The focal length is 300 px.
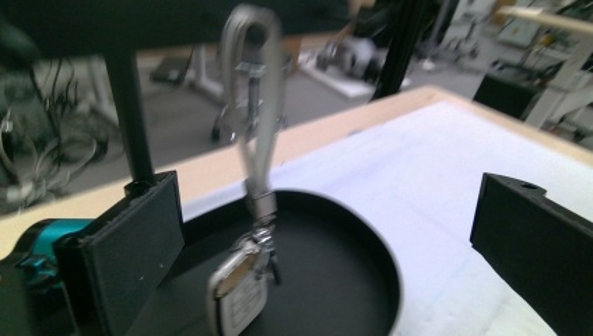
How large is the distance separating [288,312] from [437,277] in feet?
0.437

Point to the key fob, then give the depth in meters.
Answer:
(241, 294), 0.178 meters

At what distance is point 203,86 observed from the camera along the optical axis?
193.7 cm

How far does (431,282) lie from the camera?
0.256 m

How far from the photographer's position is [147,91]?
1900 millimetres

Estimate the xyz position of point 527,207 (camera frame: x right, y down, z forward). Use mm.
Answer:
(57, 10, 74)

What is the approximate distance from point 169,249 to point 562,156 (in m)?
0.594

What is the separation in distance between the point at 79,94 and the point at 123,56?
6.575 feet

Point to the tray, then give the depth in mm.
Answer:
(364,259), 259 mm

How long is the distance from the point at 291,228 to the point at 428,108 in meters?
0.399

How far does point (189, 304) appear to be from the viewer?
0.214 m

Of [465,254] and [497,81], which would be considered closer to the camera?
[465,254]

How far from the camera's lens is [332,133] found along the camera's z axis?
18.66 inches

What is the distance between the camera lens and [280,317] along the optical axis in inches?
8.48

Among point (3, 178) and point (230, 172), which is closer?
point (230, 172)

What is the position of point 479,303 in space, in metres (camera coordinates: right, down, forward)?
(0.148, 0.110, 0.245)

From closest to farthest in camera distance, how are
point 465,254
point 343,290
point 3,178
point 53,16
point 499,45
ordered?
point 53,16, point 343,290, point 465,254, point 3,178, point 499,45

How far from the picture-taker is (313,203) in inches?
11.10

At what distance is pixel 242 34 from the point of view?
0.428 feet
